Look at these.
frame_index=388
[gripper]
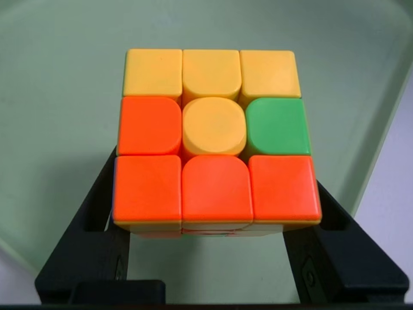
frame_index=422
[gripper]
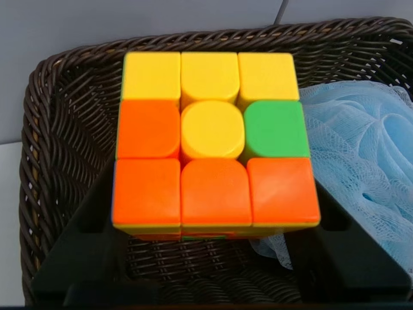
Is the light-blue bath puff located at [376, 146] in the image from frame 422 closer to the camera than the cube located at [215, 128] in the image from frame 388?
No.

